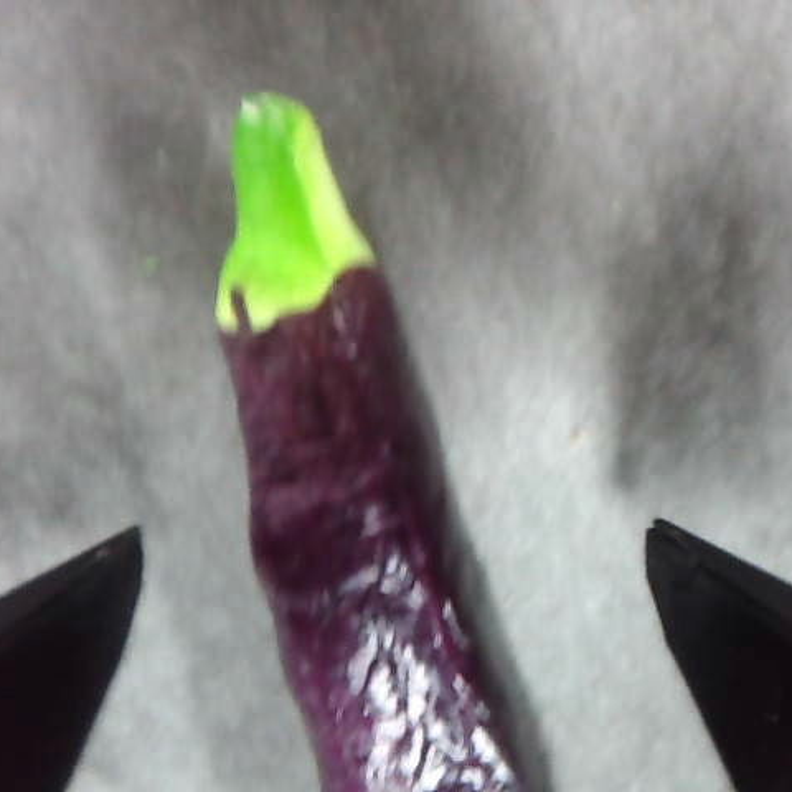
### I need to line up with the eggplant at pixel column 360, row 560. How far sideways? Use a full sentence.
The lateral move that lines the hand up with the eggplant at pixel column 360, row 560 is 0.006 metres to the left.

